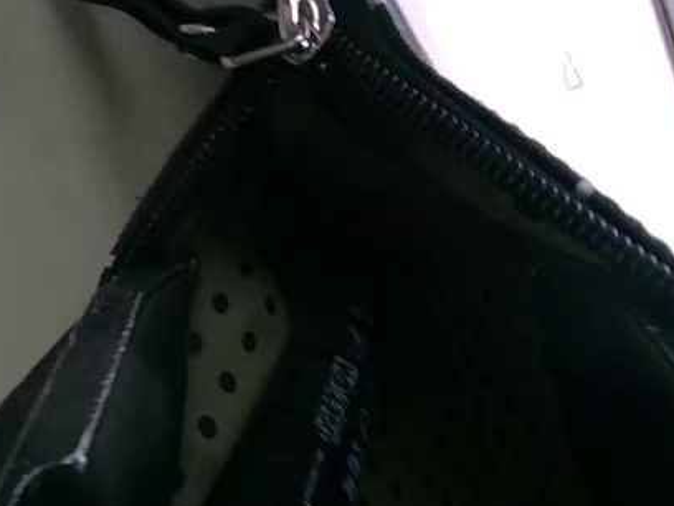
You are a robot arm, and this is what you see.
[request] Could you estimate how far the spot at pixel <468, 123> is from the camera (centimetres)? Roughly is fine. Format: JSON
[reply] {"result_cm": 8}
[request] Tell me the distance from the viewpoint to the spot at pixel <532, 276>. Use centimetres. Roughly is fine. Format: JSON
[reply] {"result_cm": 10}
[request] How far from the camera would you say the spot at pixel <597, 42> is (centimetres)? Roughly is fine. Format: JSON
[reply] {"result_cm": 35}
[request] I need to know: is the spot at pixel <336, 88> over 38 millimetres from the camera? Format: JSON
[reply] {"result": true}
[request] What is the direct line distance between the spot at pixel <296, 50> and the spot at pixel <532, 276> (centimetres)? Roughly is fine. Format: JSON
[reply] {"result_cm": 5}
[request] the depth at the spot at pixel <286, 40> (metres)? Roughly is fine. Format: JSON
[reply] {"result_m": 0.09}
